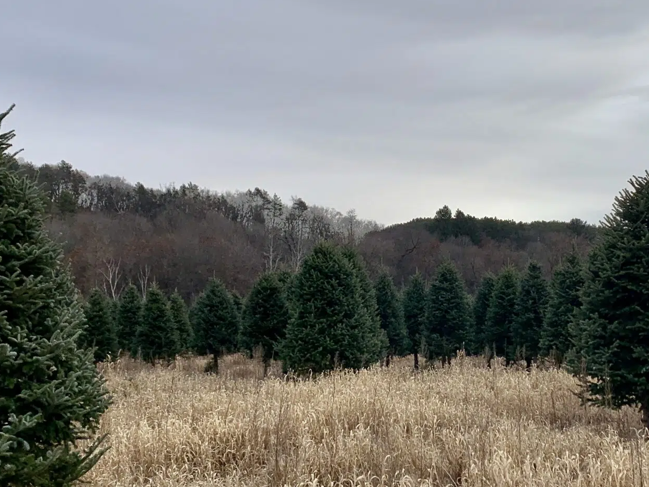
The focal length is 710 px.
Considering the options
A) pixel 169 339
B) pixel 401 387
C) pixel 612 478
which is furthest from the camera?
pixel 169 339

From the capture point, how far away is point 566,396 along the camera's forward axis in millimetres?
11441

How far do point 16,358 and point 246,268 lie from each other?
216 feet

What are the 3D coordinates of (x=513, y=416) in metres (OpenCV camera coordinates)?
(2.81, 2.57, 10.18)

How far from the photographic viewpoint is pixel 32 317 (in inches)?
232

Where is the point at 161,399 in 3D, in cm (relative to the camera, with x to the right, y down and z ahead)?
(-266, 263, 1241)

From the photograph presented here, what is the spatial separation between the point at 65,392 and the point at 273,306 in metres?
19.0

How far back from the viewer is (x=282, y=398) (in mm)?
10489

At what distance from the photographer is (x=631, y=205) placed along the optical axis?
942cm

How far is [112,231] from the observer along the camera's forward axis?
242ft

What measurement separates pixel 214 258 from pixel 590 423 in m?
63.1

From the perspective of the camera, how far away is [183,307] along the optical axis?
101ft

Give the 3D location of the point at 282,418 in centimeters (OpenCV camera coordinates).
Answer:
(-47, 213, 875)

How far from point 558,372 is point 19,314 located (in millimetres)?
11760

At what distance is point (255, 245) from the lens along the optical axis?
81.8 meters

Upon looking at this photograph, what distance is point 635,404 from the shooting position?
31.2 ft

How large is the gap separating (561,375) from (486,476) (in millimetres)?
8413

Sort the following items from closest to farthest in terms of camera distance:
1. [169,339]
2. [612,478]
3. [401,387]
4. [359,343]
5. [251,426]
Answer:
[612,478], [251,426], [401,387], [359,343], [169,339]

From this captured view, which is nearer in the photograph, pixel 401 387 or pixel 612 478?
pixel 612 478

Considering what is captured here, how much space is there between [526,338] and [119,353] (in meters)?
15.9

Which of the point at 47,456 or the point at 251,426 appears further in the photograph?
the point at 251,426

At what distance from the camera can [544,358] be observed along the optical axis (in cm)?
2201

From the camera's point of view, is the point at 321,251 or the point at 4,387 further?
the point at 321,251
